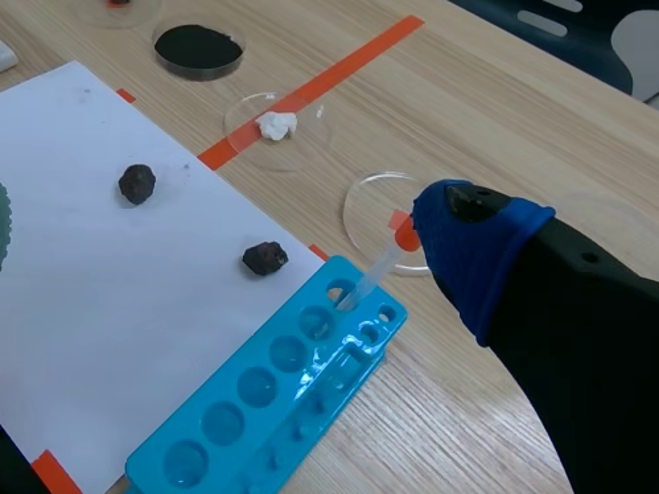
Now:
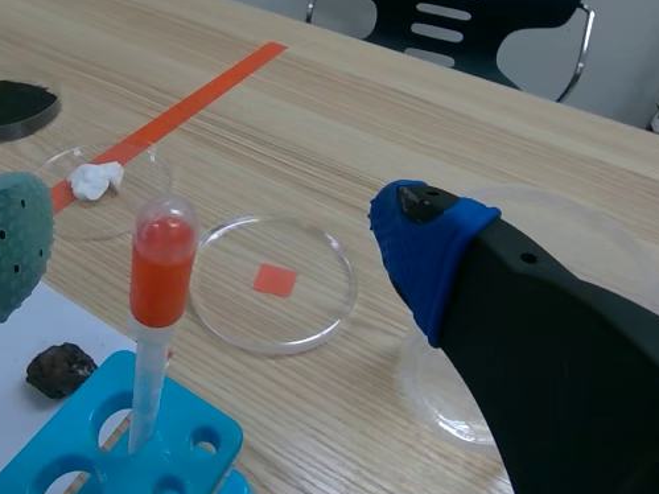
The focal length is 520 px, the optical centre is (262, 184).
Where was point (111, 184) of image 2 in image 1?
[289, 130]
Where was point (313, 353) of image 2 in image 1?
[426, 278]
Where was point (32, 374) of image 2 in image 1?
[249, 257]
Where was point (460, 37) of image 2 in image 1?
[579, 7]
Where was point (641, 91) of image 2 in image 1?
out of view
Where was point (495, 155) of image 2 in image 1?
[589, 151]
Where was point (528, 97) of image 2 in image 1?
[627, 98]
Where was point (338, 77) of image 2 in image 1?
[466, 59]
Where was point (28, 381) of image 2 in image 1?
[243, 261]
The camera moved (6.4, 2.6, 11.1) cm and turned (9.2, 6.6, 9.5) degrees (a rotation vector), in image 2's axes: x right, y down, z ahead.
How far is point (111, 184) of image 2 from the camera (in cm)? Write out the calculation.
Match in image 1: (289, 130)
Lens distortion: small
Corrected for the turn = (289, 130) rotated by (-9.2, -6.6, -9.5) degrees = (227, 215)
Disparity in x = 227 - 111 = 116 px
Pixels from centre = 227 - 262 = -35 px
Depth = (focal length * move right - pixels from centre * move ahead) / disparity = (520 * 6.4 - (-35) * 11.1) / 116 = (3328 - (-388.5)) / 116 = 3716.5 / 116 = 32.0 cm
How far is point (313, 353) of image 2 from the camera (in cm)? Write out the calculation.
Match in image 1: (426, 278)
Lens distortion: small
Corrected for the turn = (426, 278) rotated by (-9.2, -6.6, -9.5) degrees = (387, 339)
Disparity in x = 387 - 313 = 74 px
Pixels from centre = 387 - 262 = 125 px
Depth = (focal length * move right - pixels from centre * move ahead) / disparity = (520 * 6.4 - 125 * 11.1) / 74 = (3328 - 1387.5) / 74 = 1940.5 / 74 = 26.2 cm
